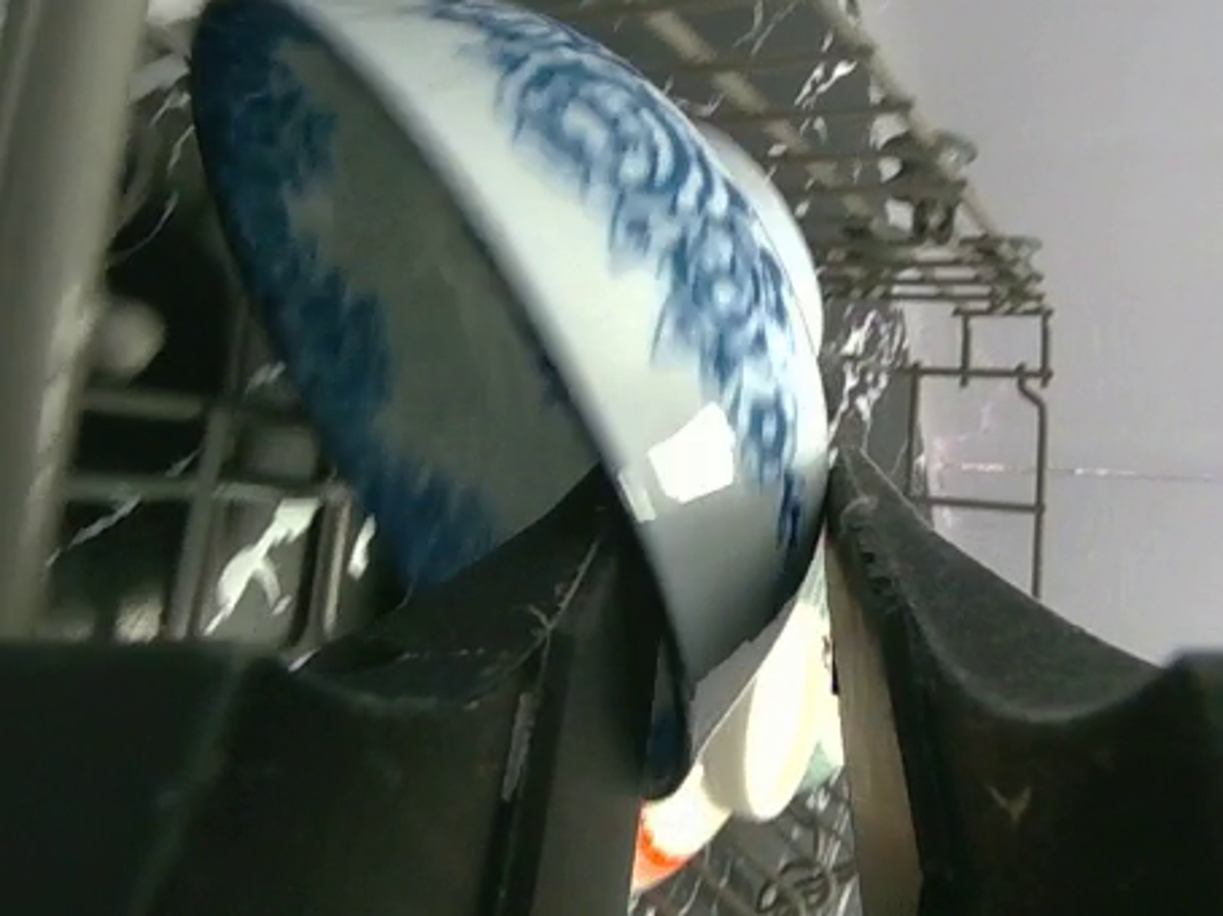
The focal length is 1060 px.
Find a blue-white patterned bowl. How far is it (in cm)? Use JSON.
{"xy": [459, 189], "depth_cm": 10.0}
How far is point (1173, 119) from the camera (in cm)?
51.9
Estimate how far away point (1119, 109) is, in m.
0.53
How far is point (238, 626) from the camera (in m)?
0.18
